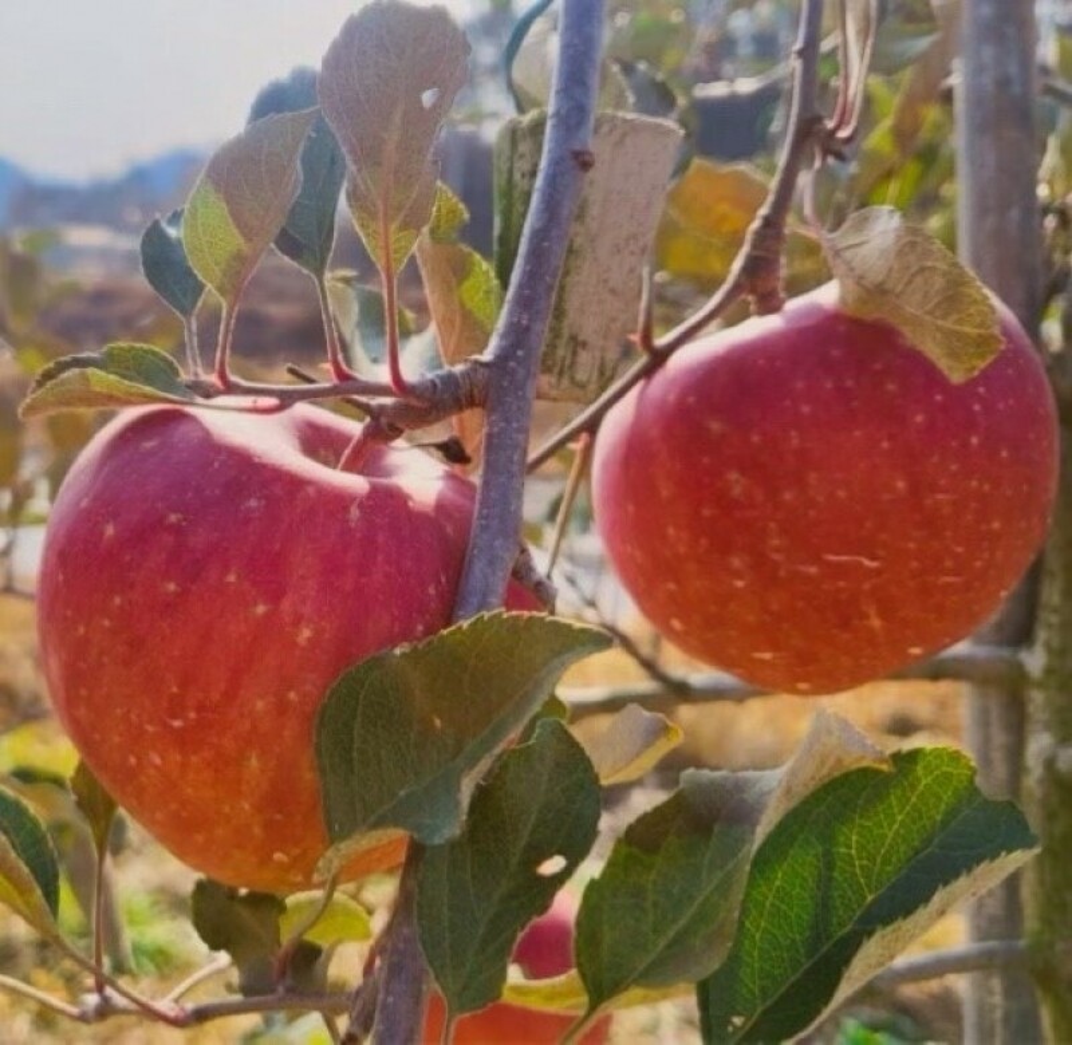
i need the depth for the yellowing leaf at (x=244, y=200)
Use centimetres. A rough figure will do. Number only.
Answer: 34
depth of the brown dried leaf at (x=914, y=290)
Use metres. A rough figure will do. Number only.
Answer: 0.39
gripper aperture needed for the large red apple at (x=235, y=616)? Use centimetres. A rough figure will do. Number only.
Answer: 8
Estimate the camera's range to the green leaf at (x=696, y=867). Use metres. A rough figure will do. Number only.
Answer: 0.32
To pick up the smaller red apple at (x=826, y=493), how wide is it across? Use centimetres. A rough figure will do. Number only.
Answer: 8
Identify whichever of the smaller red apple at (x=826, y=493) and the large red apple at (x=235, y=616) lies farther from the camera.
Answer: smaller red apple
